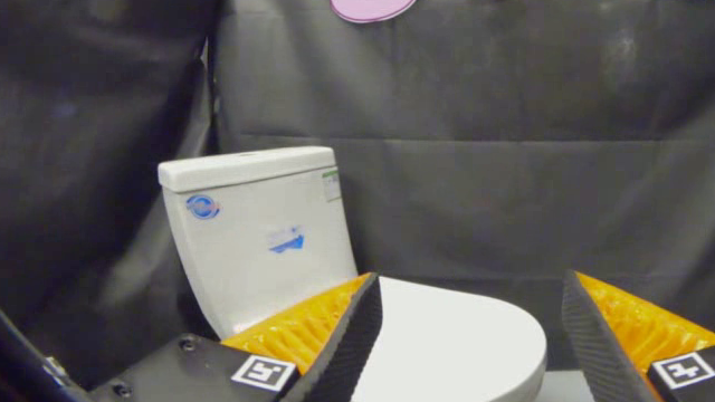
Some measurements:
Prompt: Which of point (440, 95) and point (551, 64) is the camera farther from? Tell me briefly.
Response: Point (440, 95) is more distant.

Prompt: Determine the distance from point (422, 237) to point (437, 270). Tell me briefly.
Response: roughly 11.0 cm

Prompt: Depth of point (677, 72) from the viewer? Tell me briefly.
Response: It's roughly 49.0 cm from the lens.

